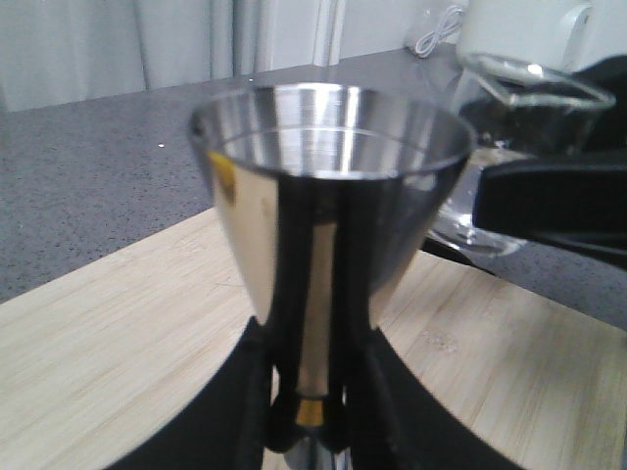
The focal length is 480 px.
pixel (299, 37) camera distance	840 mm.
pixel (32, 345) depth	227 mm.
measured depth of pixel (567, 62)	879 mm.
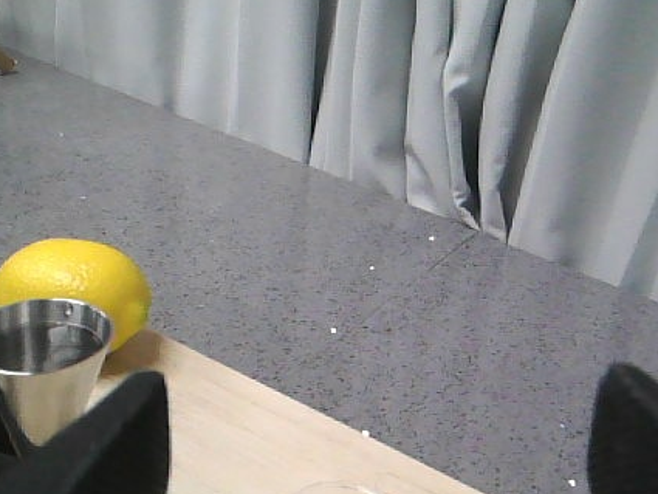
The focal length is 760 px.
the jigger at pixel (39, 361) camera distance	287 mm.
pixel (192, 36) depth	846 mm.
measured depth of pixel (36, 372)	261 mm.
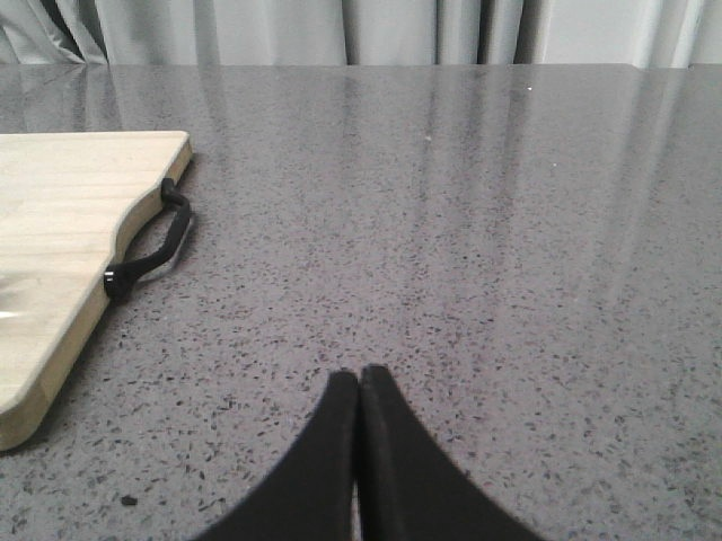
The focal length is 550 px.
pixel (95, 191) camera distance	313 mm.
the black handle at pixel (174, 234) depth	283 mm.
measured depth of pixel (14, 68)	665 mm.
